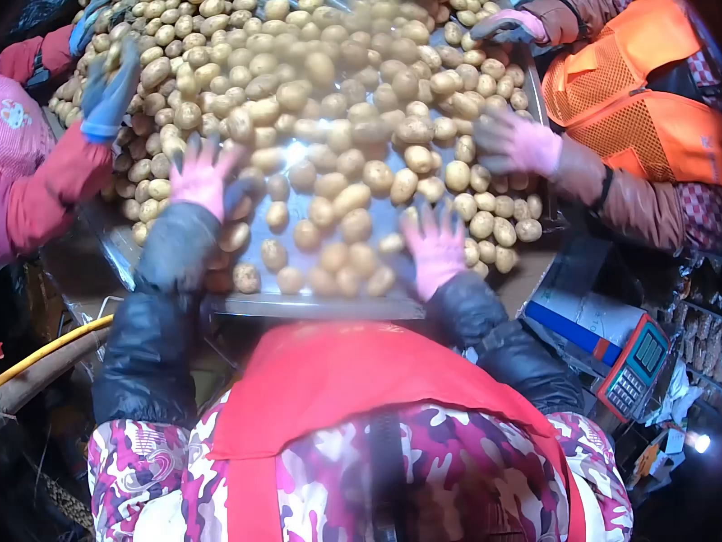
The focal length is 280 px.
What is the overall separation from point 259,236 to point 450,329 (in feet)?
1.13

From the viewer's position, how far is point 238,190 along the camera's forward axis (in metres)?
0.37

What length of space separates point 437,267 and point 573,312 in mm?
761

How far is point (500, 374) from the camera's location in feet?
1.03

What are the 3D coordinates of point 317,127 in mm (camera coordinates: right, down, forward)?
(-67, -227, 396)

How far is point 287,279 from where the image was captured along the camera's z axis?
44.7cm

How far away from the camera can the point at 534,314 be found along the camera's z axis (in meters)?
0.89

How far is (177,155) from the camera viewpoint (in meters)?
0.32

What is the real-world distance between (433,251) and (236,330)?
21.27 inches

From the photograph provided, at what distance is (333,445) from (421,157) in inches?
16.10

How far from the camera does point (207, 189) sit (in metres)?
0.33

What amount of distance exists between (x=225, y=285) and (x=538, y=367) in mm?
490

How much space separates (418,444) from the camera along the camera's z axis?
0.13 meters

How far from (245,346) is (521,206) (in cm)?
71.6

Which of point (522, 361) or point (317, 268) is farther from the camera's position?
point (317, 268)

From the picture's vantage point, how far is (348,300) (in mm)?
465

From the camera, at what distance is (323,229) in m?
0.44

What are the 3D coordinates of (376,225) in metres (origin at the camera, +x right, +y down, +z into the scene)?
(0.028, -0.081, 0.489)

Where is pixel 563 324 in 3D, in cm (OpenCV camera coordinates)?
(70.8, 18.8, 76.9)
